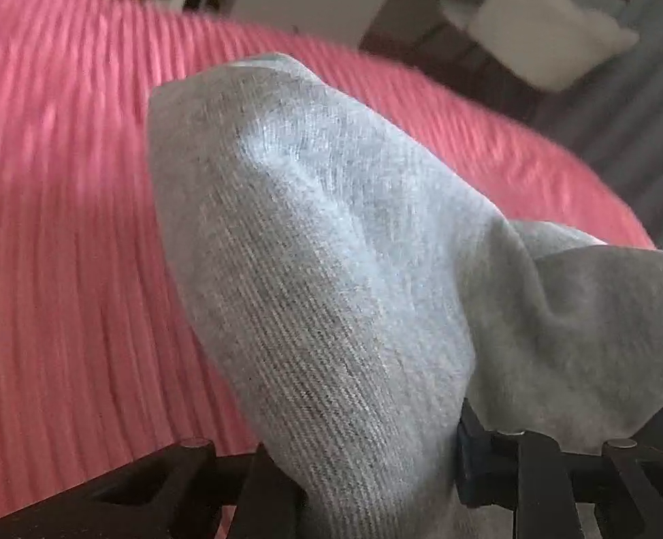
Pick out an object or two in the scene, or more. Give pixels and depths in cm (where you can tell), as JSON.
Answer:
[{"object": "grey pants", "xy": [335, 272]}, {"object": "pink ribbed bedspread", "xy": [7, 257], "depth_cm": 25.1}]

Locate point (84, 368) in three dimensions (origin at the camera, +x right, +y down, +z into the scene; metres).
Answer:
(-0.127, 0.048, 0.238)

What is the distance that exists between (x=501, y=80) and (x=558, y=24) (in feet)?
1.483

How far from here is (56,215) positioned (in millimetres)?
282

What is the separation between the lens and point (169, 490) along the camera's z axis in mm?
79

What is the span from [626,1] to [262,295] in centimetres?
197.7

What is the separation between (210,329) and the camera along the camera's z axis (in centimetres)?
9.8

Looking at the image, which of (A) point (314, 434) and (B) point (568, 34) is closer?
(A) point (314, 434)

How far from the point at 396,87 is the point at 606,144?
1267 mm

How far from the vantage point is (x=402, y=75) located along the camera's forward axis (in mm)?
607

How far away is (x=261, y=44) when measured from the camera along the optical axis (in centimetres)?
51.6

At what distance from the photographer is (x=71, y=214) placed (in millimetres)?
288

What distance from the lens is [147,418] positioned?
0.238 m

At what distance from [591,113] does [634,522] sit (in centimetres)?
182.8

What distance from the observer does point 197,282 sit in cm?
10.1

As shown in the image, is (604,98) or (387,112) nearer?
(387,112)

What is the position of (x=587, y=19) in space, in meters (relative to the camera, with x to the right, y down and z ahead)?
(0.684, -0.715, 1.200)

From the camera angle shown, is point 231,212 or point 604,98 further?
point 604,98
